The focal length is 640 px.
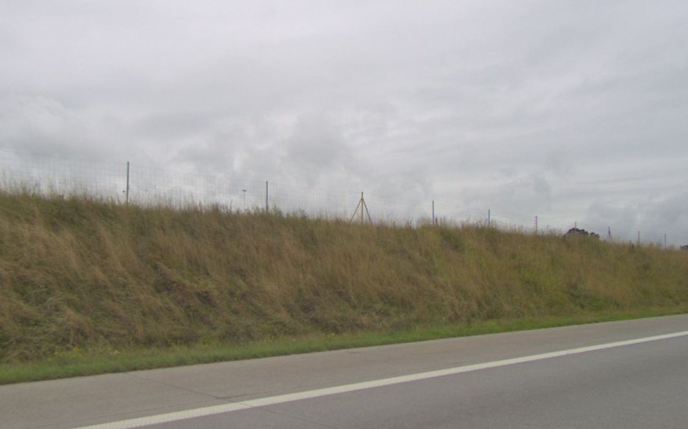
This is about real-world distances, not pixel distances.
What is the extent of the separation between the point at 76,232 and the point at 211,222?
15.9 ft

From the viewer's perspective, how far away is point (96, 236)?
15775mm

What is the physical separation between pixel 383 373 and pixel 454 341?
15.8 feet

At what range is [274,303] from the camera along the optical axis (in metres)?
17.0

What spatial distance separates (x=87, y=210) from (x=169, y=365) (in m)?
8.52

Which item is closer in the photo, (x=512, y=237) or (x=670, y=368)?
(x=670, y=368)

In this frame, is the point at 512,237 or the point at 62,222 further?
the point at 512,237

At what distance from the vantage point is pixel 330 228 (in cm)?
2358

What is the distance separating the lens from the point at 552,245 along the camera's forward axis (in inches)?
1348

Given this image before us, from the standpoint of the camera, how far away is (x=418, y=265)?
24021 mm

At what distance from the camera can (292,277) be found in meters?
18.9

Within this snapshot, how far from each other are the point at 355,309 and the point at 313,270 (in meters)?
1.79

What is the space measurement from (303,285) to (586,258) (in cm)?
2164

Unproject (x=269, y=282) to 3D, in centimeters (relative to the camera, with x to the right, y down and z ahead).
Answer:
(-212, 185, 1785)

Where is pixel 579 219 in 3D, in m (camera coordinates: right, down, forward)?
(13.85, 0.43, 40.95)

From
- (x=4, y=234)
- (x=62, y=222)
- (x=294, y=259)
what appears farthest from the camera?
(x=294, y=259)

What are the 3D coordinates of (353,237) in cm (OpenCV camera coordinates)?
(29, 81, 2372)

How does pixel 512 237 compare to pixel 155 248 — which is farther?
pixel 512 237

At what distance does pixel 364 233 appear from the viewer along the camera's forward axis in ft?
80.9

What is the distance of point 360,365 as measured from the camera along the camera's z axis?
10104 millimetres

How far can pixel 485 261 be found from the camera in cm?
2789

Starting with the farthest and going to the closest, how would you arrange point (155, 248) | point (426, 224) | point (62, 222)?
point (426, 224), point (155, 248), point (62, 222)

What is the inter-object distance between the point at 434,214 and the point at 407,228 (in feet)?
9.12
